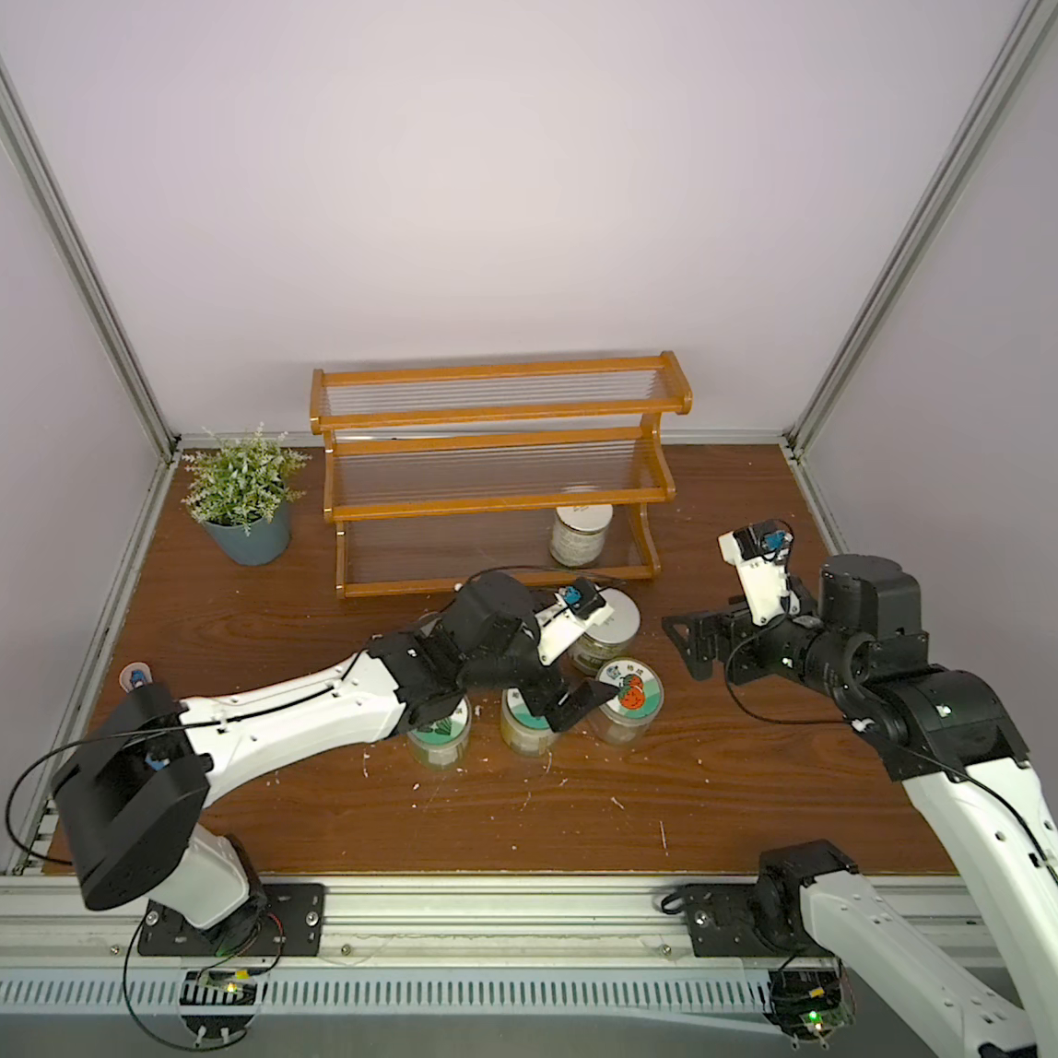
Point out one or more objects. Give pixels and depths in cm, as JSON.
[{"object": "potted green plant", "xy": [241, 492], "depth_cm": 96.5}]
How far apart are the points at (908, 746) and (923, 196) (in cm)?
81.0
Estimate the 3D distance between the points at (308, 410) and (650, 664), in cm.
54.3
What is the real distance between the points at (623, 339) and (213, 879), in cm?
93.5
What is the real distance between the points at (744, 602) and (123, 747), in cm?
53.1
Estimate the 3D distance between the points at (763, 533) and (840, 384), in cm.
68.1
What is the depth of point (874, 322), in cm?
103.8
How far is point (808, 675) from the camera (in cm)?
56.8
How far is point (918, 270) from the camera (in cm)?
96.4
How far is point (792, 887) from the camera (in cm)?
64.3
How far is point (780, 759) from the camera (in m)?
0.860
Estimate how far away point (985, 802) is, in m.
0.432
